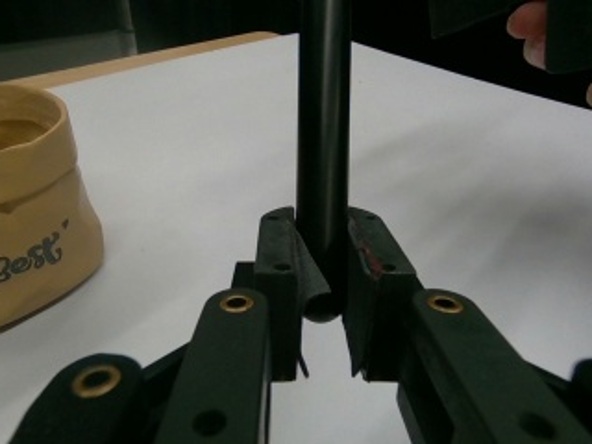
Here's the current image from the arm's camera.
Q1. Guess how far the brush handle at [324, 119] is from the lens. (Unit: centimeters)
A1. Approximately 8.1 cm.

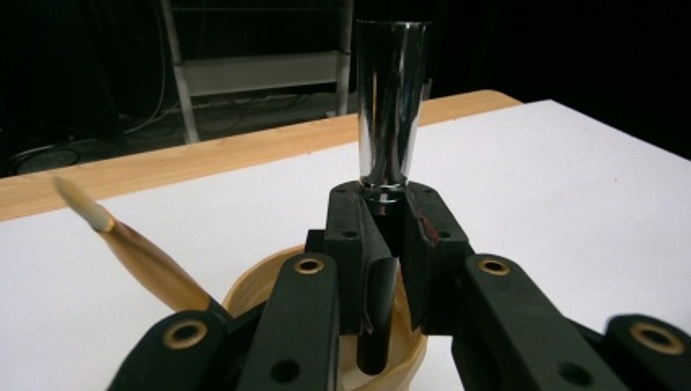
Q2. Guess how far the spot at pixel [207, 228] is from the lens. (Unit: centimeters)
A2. Approximately 26.2 cm.

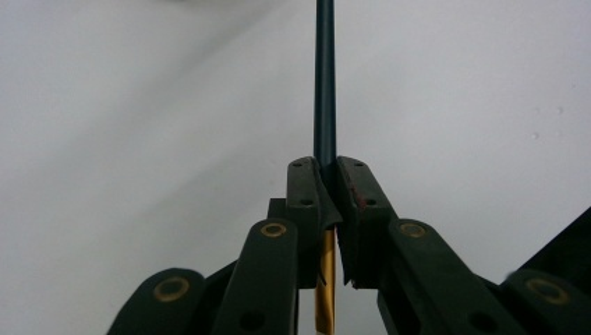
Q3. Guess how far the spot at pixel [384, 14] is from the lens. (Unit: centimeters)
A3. Approximately 18.6 cm.

